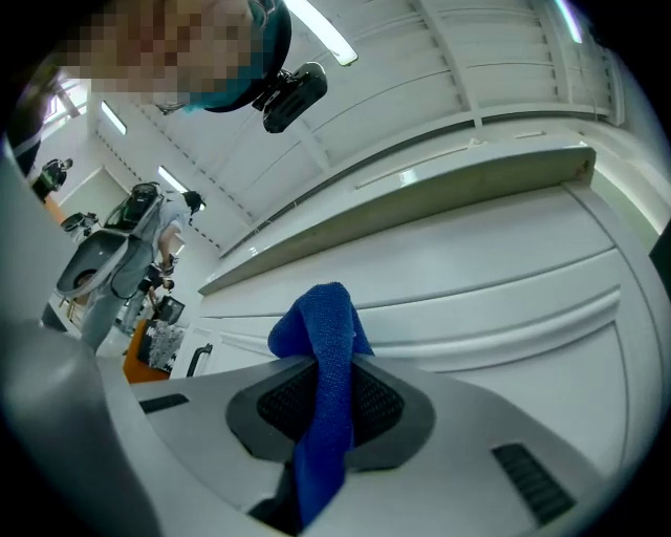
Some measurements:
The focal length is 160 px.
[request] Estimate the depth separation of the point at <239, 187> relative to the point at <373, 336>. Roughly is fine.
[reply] Approx. 88 inches
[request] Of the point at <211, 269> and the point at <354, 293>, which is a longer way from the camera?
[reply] The point at <211, 269>
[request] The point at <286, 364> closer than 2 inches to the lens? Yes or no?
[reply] No
